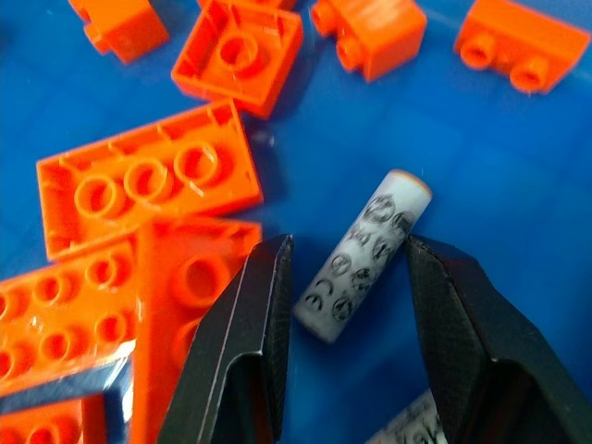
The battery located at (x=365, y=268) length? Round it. 5 centimetres
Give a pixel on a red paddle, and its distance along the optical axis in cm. no red paddle visible
